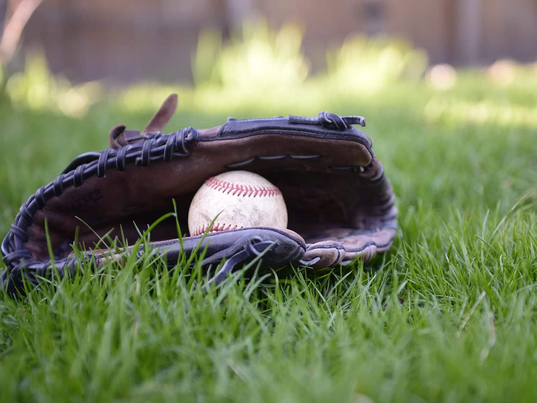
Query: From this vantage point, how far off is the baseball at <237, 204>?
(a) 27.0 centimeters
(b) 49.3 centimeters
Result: (b)
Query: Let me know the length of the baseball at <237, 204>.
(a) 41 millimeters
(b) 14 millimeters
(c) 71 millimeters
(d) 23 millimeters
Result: (c)
